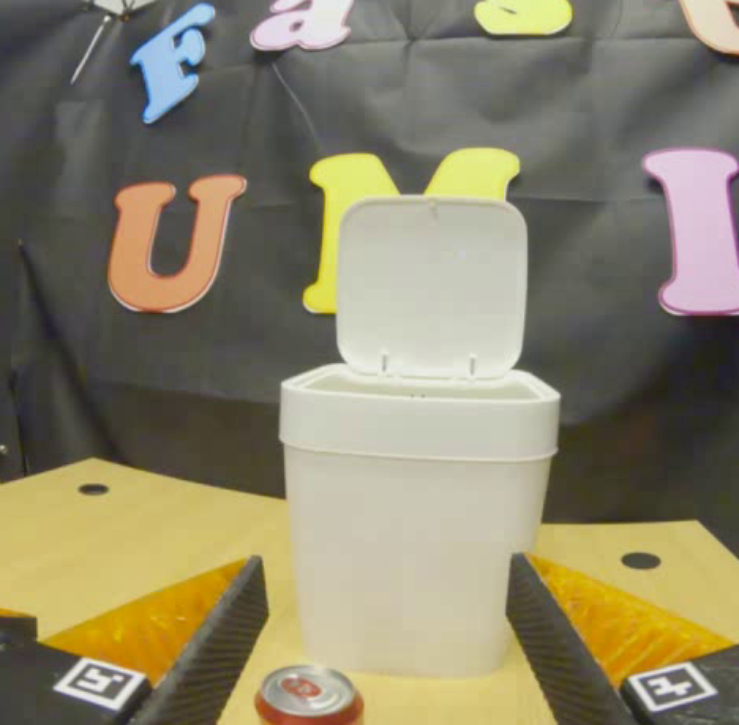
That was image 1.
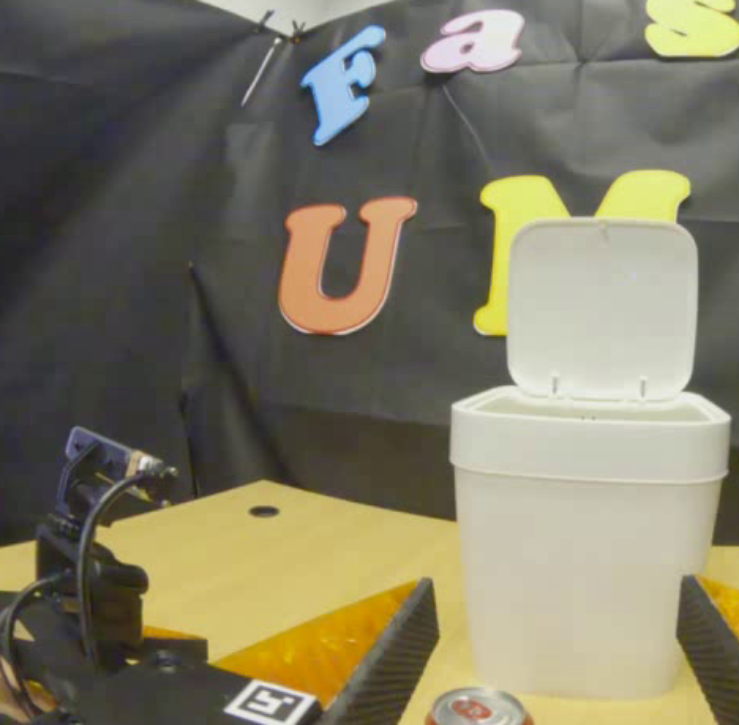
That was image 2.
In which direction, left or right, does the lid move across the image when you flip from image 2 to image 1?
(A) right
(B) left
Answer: (B) left
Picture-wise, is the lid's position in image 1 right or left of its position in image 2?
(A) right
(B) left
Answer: (B) left
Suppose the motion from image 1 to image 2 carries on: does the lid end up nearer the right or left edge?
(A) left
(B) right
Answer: (B) right
